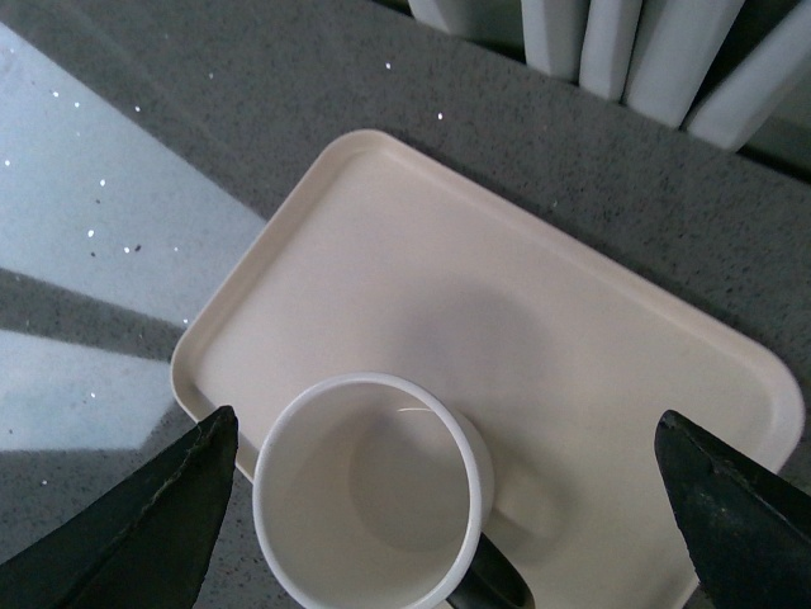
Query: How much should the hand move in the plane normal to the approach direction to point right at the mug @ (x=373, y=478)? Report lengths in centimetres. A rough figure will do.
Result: left: 3 cm; down: 15 cm
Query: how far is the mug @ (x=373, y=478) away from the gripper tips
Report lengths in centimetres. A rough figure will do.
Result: 19 cm
